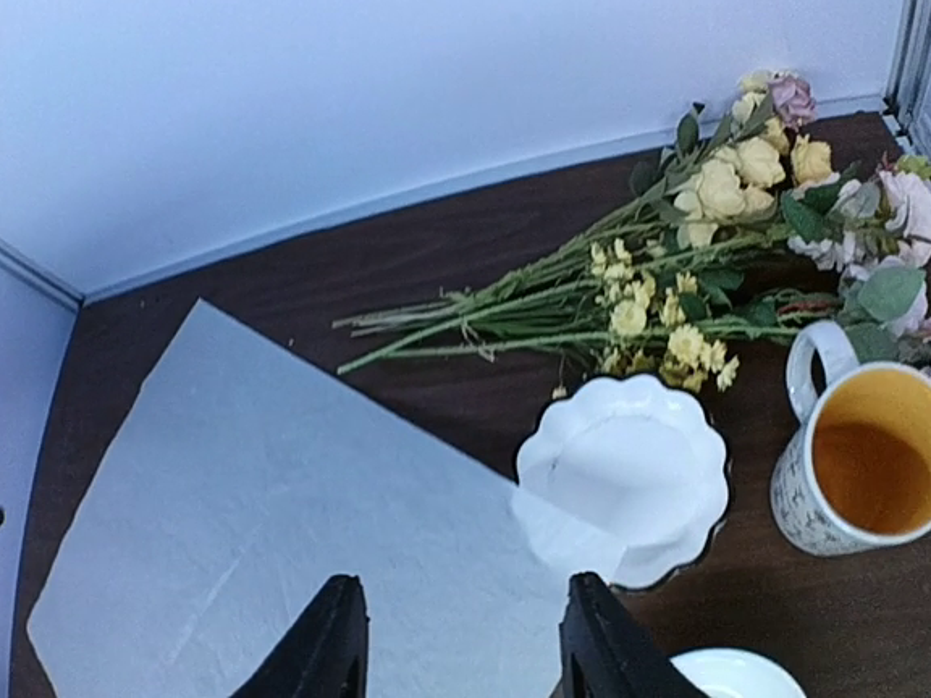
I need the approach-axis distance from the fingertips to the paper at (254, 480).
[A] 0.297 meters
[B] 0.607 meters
A
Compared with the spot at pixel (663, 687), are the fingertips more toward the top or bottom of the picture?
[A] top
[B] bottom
A
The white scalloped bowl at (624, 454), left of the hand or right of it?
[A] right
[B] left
A
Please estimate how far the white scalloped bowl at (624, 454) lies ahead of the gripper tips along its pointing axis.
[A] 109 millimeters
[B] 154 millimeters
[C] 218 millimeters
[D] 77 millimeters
C
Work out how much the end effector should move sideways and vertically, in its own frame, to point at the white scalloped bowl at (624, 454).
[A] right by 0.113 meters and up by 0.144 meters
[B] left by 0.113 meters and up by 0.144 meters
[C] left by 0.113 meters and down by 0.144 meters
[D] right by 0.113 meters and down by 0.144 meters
D
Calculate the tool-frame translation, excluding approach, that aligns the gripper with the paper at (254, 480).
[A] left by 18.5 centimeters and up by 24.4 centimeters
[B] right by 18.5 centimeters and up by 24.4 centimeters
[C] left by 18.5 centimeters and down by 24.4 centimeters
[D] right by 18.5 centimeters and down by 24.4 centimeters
C
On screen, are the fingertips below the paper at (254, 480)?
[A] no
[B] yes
B
